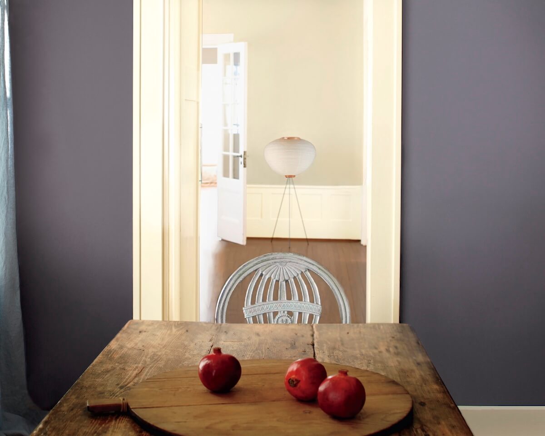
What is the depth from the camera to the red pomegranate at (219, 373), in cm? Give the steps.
Edges: (204, 387), (235, 357)
Actual span across the view ≈ 9.6 cm
Apparent span = sqrt((235 - 204)^2 + (387 - 357)^2) = 43 px
Focal length ≈ 590 px
Distance = focal length * actual span / apparent span = 590 * 9.6 / 43 = 131.7 cm
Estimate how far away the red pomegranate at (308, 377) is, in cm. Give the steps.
Edges: (314, 358), (295, 398)
Actual span across the view ≈ 9.5 cm
Apparent span = sqrt((314 - 295)^2 + (398 - 358)^2) = 44 px
Distance = focal length * actual span / apparent span = 590 * 9.5 / 44 = 127.4 cm
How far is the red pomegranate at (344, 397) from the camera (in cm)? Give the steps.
Edges: (341, 369), (341, 419)
Actual span across the view ≈ 10.1 cm
Apparent span = 419 - 369 = 50 px
Distance = focal length * actual span / apparent span = 590 * 10.1 / 50 = 119.2 cm
